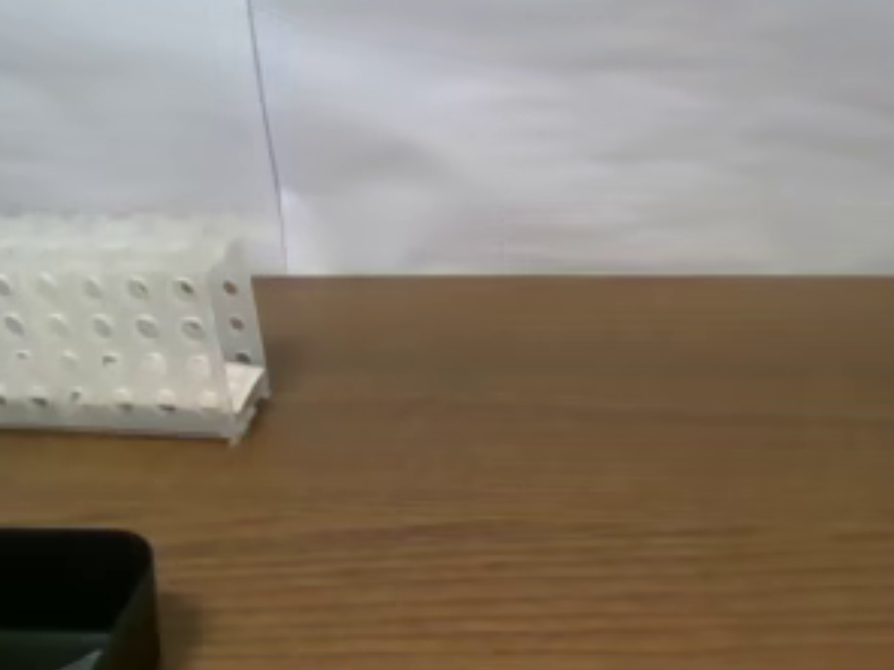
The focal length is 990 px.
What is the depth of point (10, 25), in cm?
58.5
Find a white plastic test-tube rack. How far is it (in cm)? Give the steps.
Position in the image: (58, 321)
Edge pixels: (53, 428), (58, 214)
Size in the image = sqrt((58 - 53)**2 + (428 - 214)**2) = 214 px
Physical size ~ 10.6 cm
Distance from the camera = focal length * physical size / size in the image = 990 * 10.6 / 214 = 49.0 cm
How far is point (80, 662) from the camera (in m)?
0.353
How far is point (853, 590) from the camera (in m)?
0.379
